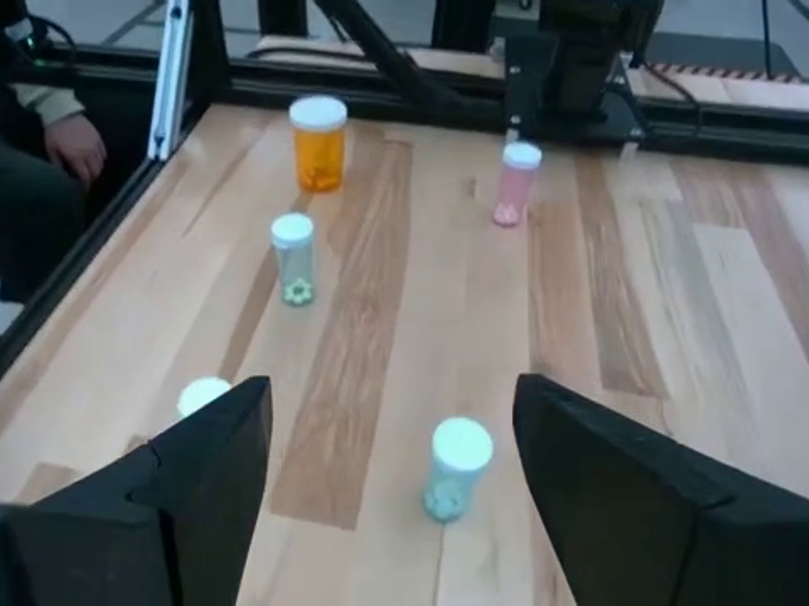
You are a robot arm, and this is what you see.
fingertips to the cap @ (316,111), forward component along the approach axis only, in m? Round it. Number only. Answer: 0.36
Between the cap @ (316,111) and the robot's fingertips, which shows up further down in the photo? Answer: the robot's fingertips
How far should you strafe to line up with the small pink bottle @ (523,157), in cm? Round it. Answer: right: 12
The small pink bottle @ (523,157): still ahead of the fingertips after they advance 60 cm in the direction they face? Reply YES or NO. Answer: NO
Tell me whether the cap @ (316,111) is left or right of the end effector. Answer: left
